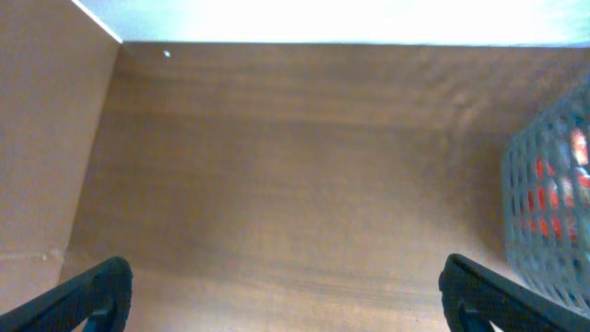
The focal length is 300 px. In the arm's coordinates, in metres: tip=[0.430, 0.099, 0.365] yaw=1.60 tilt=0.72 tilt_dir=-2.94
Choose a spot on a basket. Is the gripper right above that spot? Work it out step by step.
Basket: pixel (546, 178)
Going straight down, the gripper lands at: (332, 249)
Error right in the image ≈ 0.242 m
Error up in the image ≈ 0.080 m
Image right, in the arm's axes = (cos(yaw), sin(yaw)) = (cos(1.60), sin(1.60)) = (-0.029, 1.000)
Image up, in the arm's axes = (-sin(yaw), cos(yaw)) = (-1.000, -0.029)
Move = error right × image right + error up × image up = 0.242 × (-0.029, 1.000) + 0.080 × (-1.000, -0.029) = (-0.087, 0.240) m
New position = tip + move = (0.430, 0.099) + (-0.087, 0.240) = (0.343, 0.339) m
Length of the move = √((-0.087)² + 0.240²) = 0.255 m
Lined up (within 0.02 m)? 0.255 ≥ 0.02, so no
